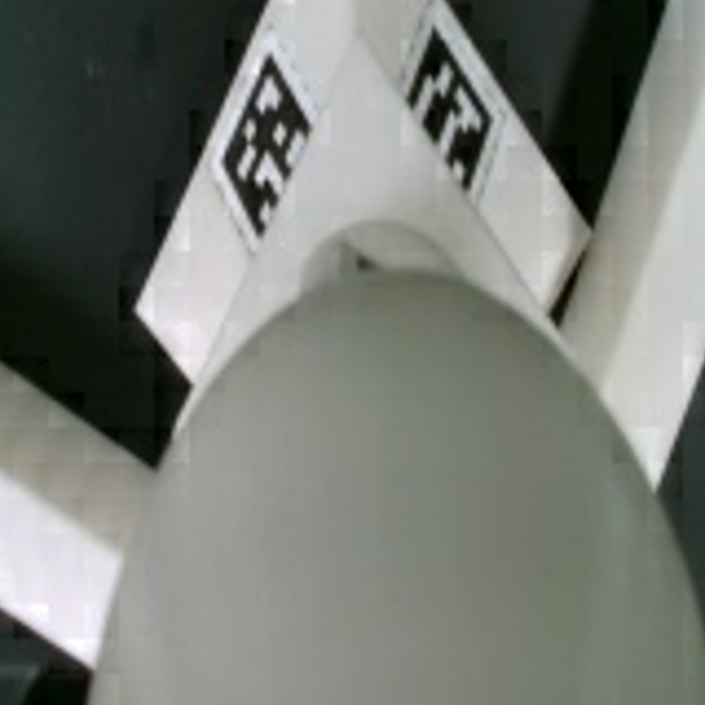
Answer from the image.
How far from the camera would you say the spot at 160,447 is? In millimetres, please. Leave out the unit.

199

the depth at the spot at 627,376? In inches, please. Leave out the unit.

6.6

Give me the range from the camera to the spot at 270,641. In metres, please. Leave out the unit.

0.067

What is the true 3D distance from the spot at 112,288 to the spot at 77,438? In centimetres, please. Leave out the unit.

2.5

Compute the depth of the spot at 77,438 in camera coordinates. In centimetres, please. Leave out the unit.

18.7

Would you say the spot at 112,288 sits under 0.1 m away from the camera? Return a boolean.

false

